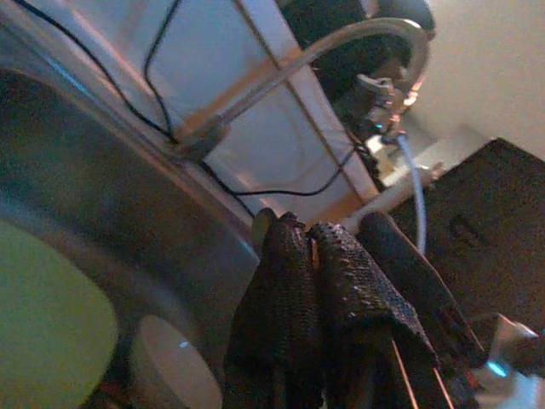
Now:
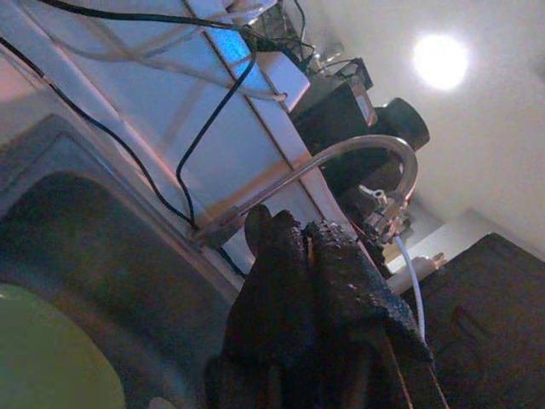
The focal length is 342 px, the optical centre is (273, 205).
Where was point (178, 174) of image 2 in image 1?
[147, 77]
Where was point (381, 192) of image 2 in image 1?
[386, 81]
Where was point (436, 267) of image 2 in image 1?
[434, 177]
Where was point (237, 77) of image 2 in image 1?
out of view
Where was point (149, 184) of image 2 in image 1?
[113, 90]
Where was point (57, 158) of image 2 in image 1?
out of view
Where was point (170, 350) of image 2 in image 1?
[160, 270]
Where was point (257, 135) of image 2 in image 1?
[237, 26]
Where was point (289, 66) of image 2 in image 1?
out of view
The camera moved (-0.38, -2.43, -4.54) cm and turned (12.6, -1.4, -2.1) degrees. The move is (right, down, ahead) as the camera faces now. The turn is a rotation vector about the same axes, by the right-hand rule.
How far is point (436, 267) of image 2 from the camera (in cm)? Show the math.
Same point in image 1: (434, 177)
Lens distortion: small
Corrected for the turn = (434, 177) rotated by (-12.6, 1.4, 2.1) degrees = (445, 259)
Shift in x = 445 - 436 = 9 px, too small to triangulate
Estimated depth ~ 61.8 cm
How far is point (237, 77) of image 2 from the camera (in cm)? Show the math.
Same point in image 1: out of view, so can't triangulate
Estimated depth ~ 45.3 cm
